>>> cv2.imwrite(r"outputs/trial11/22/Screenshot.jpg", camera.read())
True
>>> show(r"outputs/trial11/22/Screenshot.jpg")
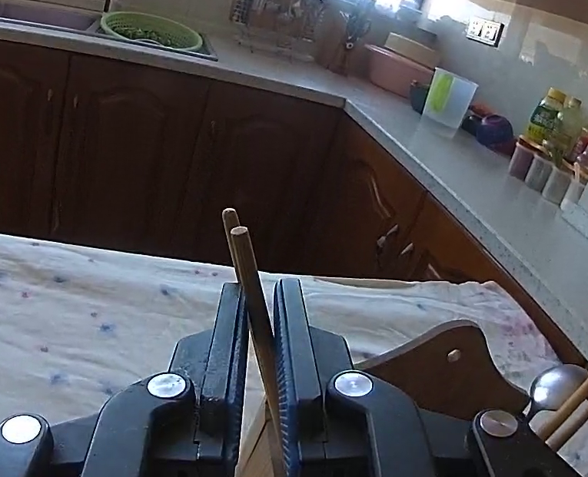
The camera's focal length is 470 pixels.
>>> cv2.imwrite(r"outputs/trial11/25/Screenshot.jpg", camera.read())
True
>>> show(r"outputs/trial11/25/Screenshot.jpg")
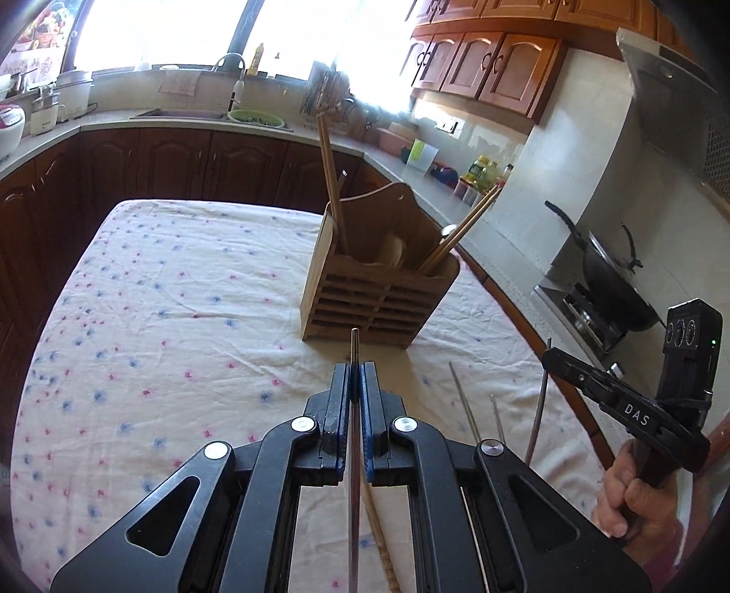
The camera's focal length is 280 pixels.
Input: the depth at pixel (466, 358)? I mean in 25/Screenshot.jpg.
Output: approx. 393 mm
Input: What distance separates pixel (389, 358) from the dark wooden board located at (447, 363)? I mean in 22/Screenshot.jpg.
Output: approx. 28 mm
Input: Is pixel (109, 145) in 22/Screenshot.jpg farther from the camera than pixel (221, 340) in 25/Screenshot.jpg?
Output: yes
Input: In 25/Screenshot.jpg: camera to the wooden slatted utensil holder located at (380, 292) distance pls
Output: approx. 292 mm
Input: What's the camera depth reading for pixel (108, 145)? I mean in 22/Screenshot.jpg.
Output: approx. 1136 mm
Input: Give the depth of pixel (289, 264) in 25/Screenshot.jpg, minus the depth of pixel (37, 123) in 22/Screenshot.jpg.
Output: -629 mm
